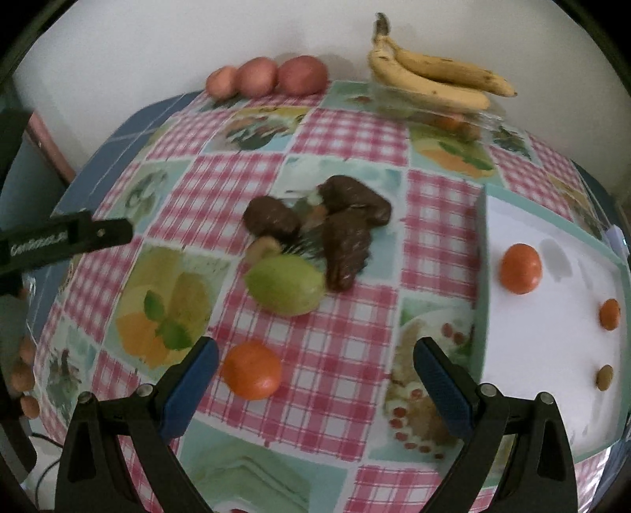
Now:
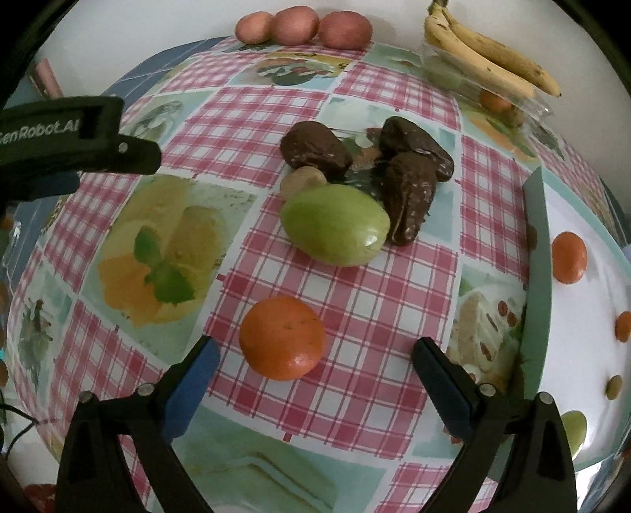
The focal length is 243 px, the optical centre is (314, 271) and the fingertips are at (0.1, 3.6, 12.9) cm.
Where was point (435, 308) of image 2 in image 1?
[377, 338]
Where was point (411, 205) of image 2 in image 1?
[345, 258]
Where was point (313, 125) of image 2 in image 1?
[264, 201]
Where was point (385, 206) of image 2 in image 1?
[328, 260]
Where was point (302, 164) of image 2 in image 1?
[261, 234]
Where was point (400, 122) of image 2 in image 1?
[336, 183]
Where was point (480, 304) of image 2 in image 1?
[422, 330]
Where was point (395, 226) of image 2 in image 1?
[333, 277]
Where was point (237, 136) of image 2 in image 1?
[213, 207]
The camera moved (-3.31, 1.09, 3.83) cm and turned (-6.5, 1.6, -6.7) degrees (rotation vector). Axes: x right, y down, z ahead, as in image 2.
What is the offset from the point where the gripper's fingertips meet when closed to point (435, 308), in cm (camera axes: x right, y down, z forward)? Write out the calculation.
Match in image 1: (377, 338)
Lens distortion: too large to triangulate
Depth ≈ 11.9 cm
Right of the camera ≈ 6.6 cm
Down from the camera ≈ 2.0 cm
From the fingertips = (right, down, depth) - fingertips = (6.6, 2.0, 11.9) - (0.1, 3.6, 12.9) = (6.5, -1.6, -1.0) cm
Would the fingertips close on that exact spot? no
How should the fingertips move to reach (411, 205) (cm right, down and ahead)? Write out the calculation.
Match in image 1: (345, 258)
Lens distortion: too large to triangulate
Depth ≈ 11.3 cm
Right of the camera ≈ 5.0 cm
Down from the camera ≈ -3.4 cm
From the fingertips = (right, down, depth) - fingertips = (5.0, -3.4, 11.3) - (0.1, 3.6, 12.9) = (4.9, -7.0, -1.6) cm
Would the fingertips close on that exact spot? no
